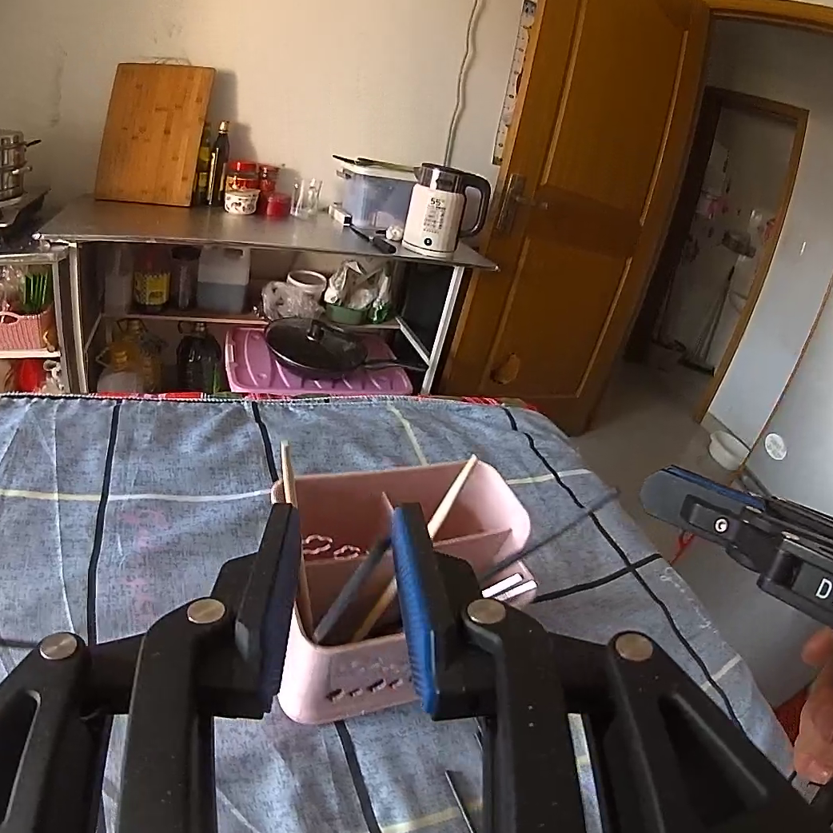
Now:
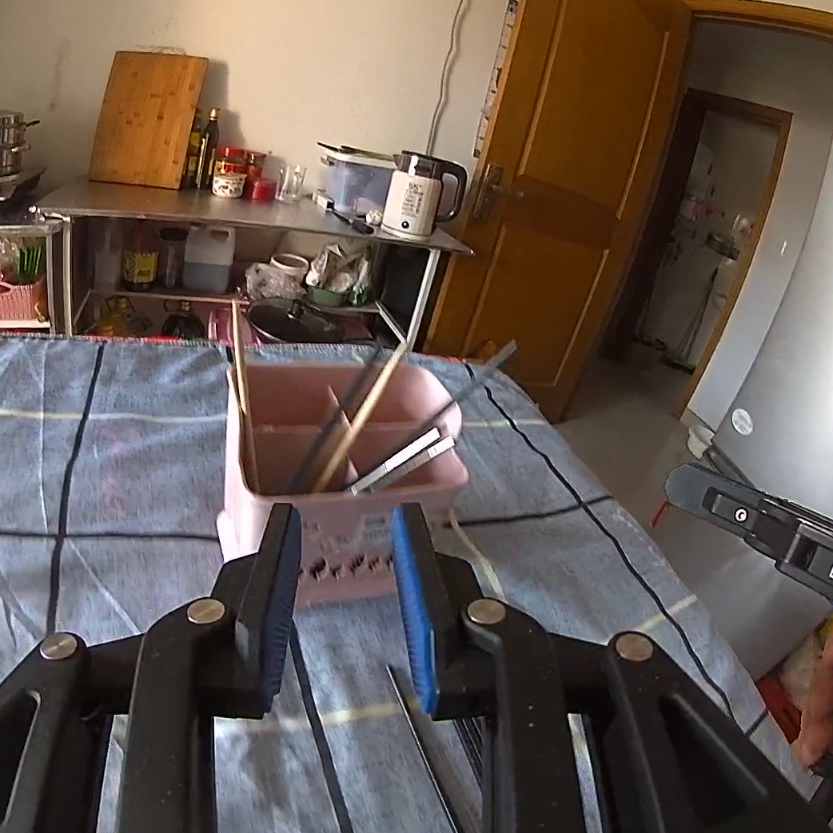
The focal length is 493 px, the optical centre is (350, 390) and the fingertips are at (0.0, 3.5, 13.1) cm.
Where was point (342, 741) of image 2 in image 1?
out of view
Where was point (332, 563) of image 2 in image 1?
[389, 679]
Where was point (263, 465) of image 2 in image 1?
[316, 596]
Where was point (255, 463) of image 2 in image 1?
[308, 597]
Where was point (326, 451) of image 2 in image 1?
[377, 579]
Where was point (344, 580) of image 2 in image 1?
[400, 689]
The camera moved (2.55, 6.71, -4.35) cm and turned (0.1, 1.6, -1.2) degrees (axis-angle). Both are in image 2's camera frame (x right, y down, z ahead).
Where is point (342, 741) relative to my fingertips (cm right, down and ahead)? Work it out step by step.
Same point in image 1: out of view, so can't triangulate
Depth ~ 24.0 cm
Right of the camera ~ -0.5 cm
Down from the camera ~ 21.0 cm
From the fingertips = (right, down, depth) - fingertips = (-0.5, 21.0, 24.0) - (0.0, 3.5, 13.1) = (-0.5, 17.5, 10.9) cm
If I closed now, would that point be between the fingertips? no
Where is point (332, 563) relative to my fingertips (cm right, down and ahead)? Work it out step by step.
Same point in image 1: (389, 679)
Lens distortion: too large to triangulate
Depth ~ 31.5 cm
Right of the camera ~ -1.2 cm
Down from the camera ~ 11.6 cm
From the fingertips = (right, down, depth) - fingertips = (-1.2, 11.6, 31.5) - (0.0, 3.5, 13.1) = (-1.2, 8.1, 18.4) cm
If I closed now, would that point be between the fingertips? no
